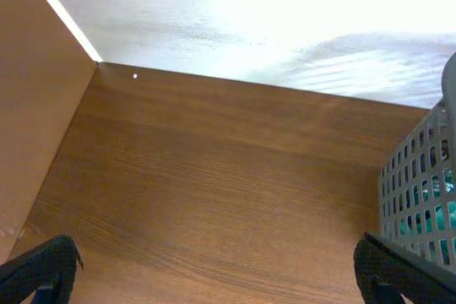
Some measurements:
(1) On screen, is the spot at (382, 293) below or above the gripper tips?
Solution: below
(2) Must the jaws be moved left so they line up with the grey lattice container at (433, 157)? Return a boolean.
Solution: false
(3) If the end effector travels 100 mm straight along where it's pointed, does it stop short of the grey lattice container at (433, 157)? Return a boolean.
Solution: true
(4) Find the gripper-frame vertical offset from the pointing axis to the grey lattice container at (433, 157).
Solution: down: 76 mm
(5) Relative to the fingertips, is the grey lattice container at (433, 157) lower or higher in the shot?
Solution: higher
